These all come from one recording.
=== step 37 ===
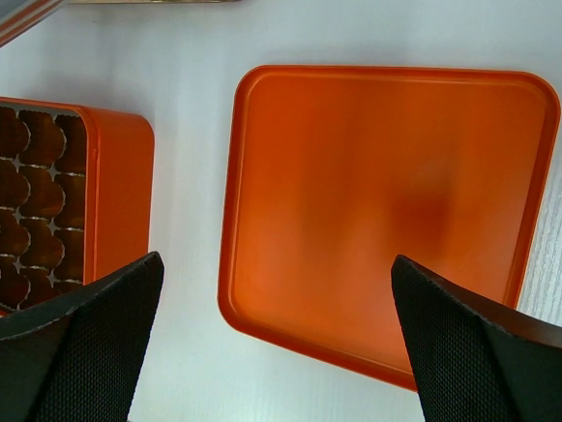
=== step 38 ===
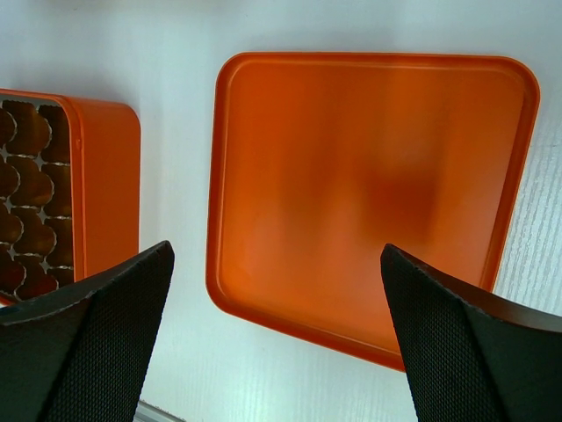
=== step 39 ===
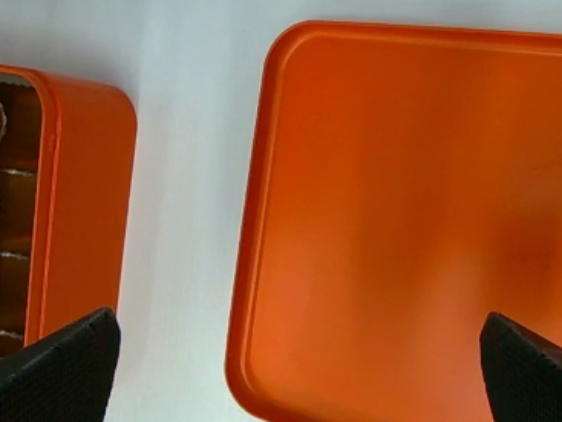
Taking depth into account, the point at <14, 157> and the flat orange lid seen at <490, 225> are 23.0 cm apart.
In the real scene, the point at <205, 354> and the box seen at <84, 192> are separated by 10.1 cm, point to point.
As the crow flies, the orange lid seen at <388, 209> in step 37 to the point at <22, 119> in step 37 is 28.5 cm.
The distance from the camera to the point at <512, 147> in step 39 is 23.7 cm.
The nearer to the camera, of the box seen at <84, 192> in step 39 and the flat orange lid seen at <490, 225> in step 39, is the flat orange lid.
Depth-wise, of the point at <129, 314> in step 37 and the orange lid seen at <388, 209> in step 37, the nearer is the point at <129, 314> in step 37.
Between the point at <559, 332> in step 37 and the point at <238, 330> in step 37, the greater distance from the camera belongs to the point at <238, 330> in step 37.
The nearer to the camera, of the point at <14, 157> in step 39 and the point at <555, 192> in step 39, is the point at <555, 192> in step 39.
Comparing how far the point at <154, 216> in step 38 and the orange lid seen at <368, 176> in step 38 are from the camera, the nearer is the orange lid seen at <368, 176> in step 38.
